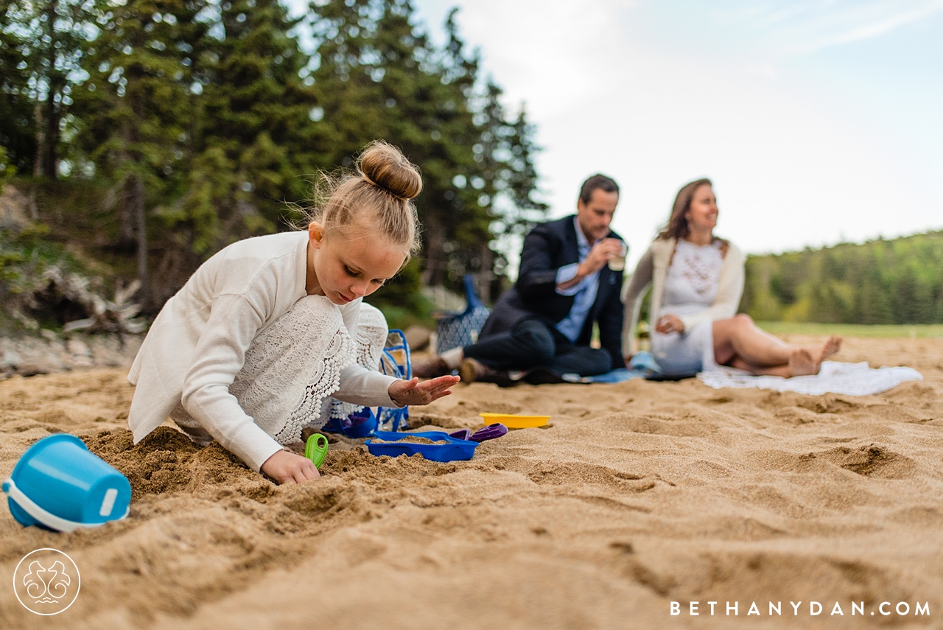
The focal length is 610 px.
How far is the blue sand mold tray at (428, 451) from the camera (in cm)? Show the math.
Edge pixels: (365, 441), (474, 452)
True size ≈ 31.7 cm
Size in the image = √((474 - 365)² + (452 - 441)²) = 110 px
Distance from the camera = focal length · true size / size in the image = 610 · 31.7 / 110 = 175.8 cm
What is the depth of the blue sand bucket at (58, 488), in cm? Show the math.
Edge pixels: (2, 485), (130, 486)
True size ≈ 24.1 cm
Size in the image = √((130 - 2)² + (486 - 485)²) = 128 px
Distance from the camera = focal length · true size / size in the image = 610 · 24.1 / 128 = 114.9 cm
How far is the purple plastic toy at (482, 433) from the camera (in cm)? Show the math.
Edge pixels: (450, 436), (506, 426)
True size ≈ 18.4 cm
Size in the image = √((506 - 450)² + (436 - 426)²) = 57 px
Distance from the camera = focal length · true size / size in the image = 610 · 18.4 / 57 = 196.9 cm
